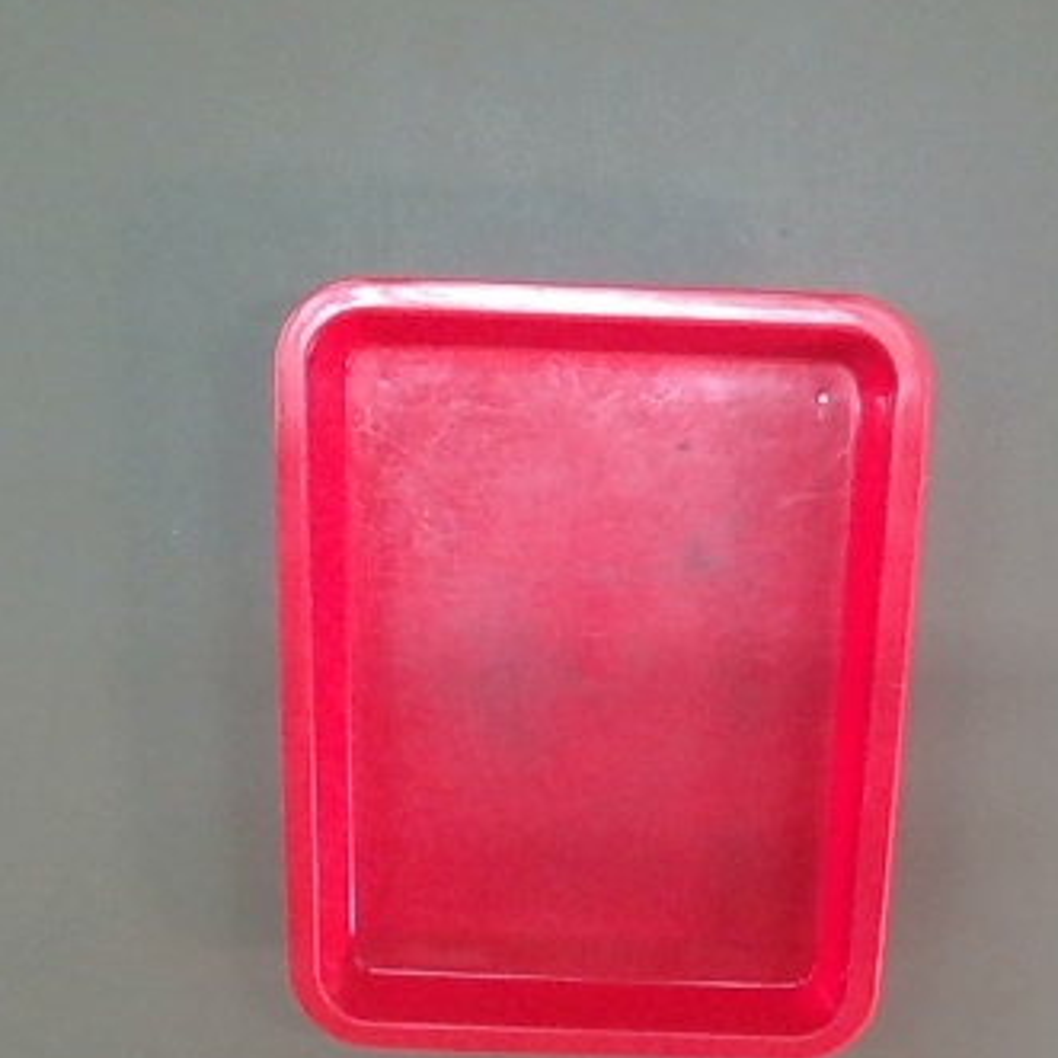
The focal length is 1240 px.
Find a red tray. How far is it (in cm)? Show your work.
Pixel: (602, 525)
Edges: (578, 1050), (605, 290)
Apparent size = sqrt((605 - 578)^2 + (1050 - 290)^2) = 760 px
Actual size ≈ 33.1 cm
Depth = focal length * actual size / apparent size = 1240 * 33.1 / 760 = 54.0 cm
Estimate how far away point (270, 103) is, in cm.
50.2
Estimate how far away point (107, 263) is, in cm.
51.7
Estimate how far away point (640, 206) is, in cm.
50.9
